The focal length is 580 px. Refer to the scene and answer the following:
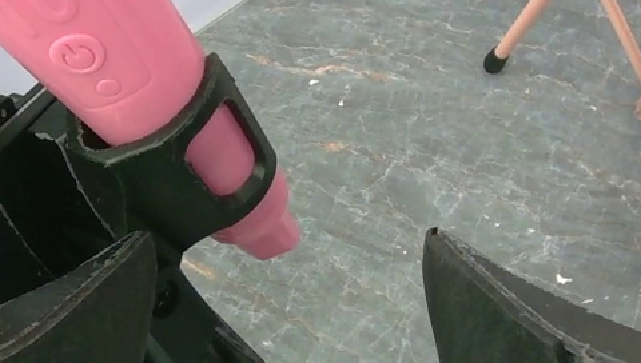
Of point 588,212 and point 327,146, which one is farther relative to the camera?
point 327,146

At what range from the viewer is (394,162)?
1.739 feet

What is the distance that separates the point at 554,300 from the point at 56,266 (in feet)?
0.461

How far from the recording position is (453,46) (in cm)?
61.0

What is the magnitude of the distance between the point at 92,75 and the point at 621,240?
1.421 ft

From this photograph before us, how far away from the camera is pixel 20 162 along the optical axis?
0.160 metres

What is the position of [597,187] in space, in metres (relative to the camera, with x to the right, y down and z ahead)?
(0.224, 0.005, 0.476)

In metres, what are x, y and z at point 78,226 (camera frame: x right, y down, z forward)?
(-0.075, 0.014, 0.176)

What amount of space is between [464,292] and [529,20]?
445mm

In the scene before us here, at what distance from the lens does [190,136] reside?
13.2cm

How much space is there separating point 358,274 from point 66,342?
388mm

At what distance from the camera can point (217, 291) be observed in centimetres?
47.9

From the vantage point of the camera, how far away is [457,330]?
4.69 inches

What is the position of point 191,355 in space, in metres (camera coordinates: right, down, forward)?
(-0.042, 0.056, 0.185)

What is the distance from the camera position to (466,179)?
1.652 ft

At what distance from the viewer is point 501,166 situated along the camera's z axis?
0.506m

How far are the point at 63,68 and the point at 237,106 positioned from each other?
0.043 metres

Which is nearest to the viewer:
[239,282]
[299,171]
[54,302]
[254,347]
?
[54,302]

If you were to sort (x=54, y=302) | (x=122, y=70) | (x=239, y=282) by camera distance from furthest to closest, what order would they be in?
1. (x=239, y=282)
2. (x=122, y=70)
3. (x=54, y=302)

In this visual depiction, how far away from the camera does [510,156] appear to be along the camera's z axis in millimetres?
510

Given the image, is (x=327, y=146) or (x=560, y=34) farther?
(x=560, y=34)

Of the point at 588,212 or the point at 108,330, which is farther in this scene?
the point at 588,212

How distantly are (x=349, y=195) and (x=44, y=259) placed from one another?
0.364 meters
